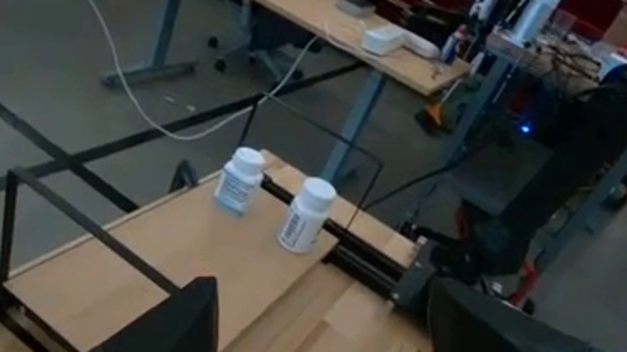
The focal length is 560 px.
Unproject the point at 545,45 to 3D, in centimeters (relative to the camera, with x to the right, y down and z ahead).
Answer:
(93.6, -52.7, 234.4)

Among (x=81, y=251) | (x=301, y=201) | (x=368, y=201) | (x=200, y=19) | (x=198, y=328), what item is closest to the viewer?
(x=198, y=328)

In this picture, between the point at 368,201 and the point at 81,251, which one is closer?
the point at 81,251

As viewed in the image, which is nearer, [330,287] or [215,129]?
[330,287]

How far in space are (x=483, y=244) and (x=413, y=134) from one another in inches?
126.49

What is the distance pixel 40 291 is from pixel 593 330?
2658mm

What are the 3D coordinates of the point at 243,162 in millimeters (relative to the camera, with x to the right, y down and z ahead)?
(-93, -18, 726)

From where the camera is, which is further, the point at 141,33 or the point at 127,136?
the point at 141,33

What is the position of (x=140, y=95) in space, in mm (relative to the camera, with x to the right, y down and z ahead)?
(-927, -429, 2939)

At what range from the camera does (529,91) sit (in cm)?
253.9

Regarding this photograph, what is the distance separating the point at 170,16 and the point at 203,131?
752 millimetres

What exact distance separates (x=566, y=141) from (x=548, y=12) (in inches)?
71.96

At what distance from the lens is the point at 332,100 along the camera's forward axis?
3882mm

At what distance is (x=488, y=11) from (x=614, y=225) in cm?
219.1

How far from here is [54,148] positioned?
7.348 feet

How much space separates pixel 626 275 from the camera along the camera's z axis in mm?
3238

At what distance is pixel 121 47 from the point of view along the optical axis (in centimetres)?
336.3

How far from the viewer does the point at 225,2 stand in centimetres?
476.8

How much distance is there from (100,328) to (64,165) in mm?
1861

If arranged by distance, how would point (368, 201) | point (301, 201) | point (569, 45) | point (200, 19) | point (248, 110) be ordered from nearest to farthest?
point (301, 201)
point (569, 45)
point (368, 201)
point (248, 110)
point (200, 19)

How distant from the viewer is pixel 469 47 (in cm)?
250.4

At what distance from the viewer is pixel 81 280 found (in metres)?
0.551

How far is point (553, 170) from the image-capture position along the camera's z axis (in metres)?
0.655
